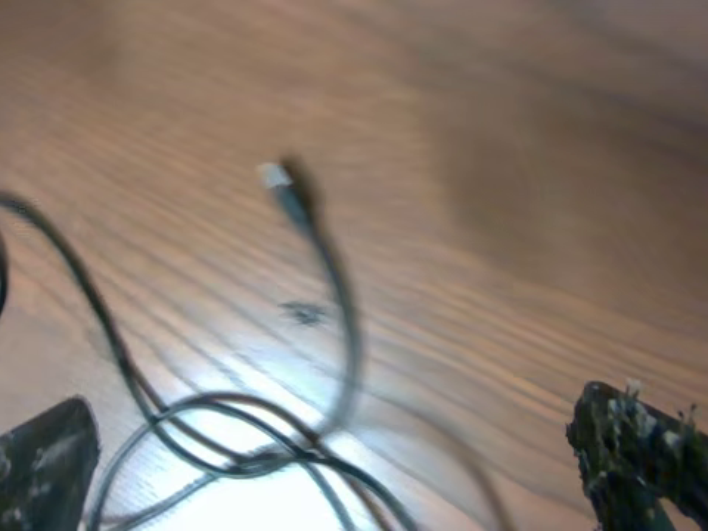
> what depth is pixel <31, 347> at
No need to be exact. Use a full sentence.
Seen from the camera, pixel <31, 347> lies at a depth of 0.26m.
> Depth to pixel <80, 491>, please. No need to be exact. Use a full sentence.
From the lens, pixel <80, 491> is about 0.09m away.
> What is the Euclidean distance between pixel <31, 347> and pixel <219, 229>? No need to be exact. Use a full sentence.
The estimated distance from pixel <219, 229> to pixel <31, 347> is 0.14m.
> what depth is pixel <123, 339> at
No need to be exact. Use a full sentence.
In this image, the depth of pixel <123, 339> is roughly 0.25m.
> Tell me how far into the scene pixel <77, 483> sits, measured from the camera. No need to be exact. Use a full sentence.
In this image, the depth of pixel <77, 483> is roughly 0.09m.
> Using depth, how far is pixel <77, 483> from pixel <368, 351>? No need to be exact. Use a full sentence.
Measured in 3D, the distance from pixel <77, 483> to pixel <368, 351> is 0.15m.
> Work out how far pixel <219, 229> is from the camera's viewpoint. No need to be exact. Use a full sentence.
Along the camera's viewing axis, pixel <219, 229> is 0.24m out.
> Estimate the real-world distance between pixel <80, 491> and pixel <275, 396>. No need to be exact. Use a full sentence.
A straight line from pixel <80, 491> to pixel <275, 396> would be 0.15m long.
